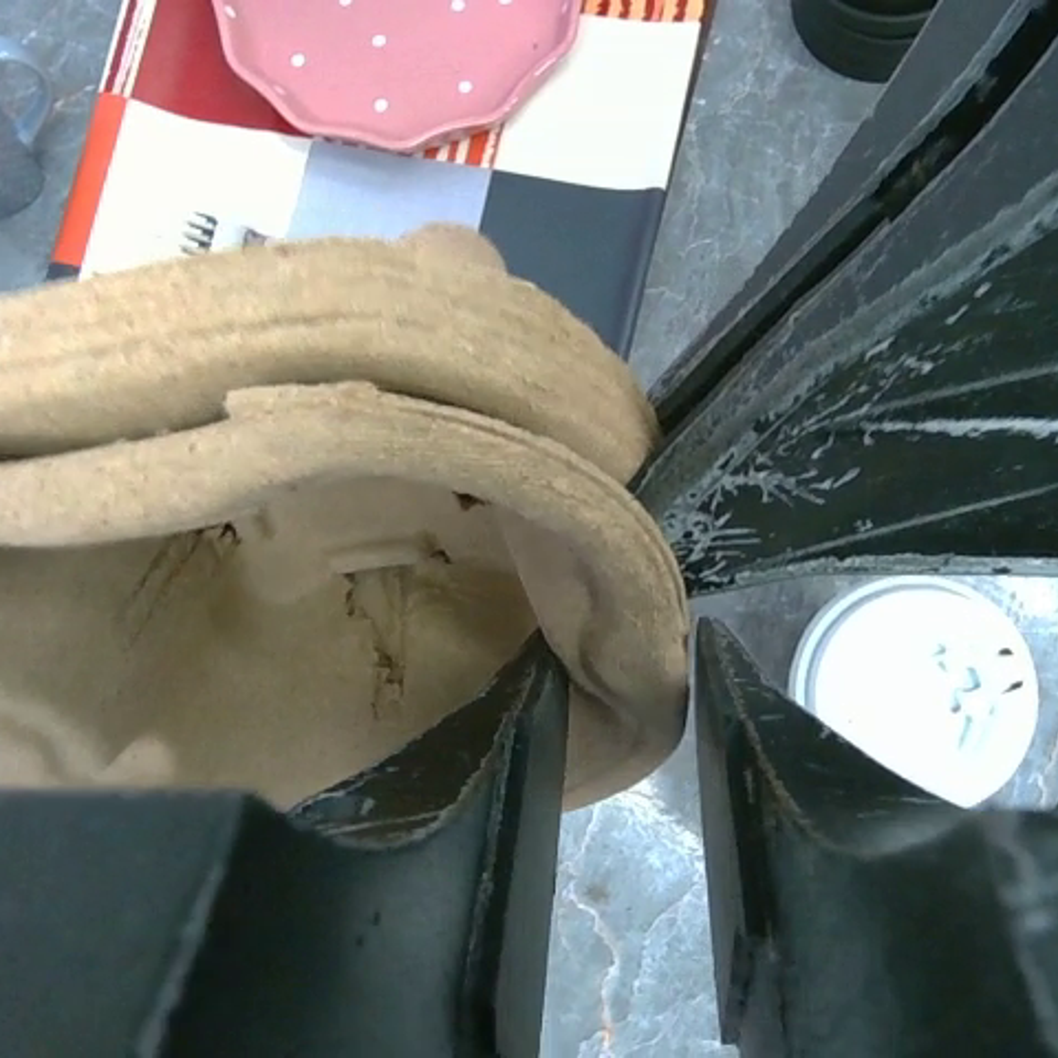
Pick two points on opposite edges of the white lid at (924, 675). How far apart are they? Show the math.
Actual span ≈ 8.6 cm
Endpoints: (826, 609), (1027, 744)
Span in pixels = sqrt((1027 - 826)^2 + (744 - 609)^2) = 242 px
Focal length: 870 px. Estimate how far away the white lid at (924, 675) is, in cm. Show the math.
Depth = focal length * actual span / span in pixels = 870 * 8.6 / 242 = 30.9 cm
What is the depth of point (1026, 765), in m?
0.41
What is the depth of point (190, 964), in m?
0.03
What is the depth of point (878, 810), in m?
0.07
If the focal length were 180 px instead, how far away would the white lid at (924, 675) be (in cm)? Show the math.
Depth = focal length * actual span / span in pixels = 180 * 8.6 / 242 = 6.4 cm
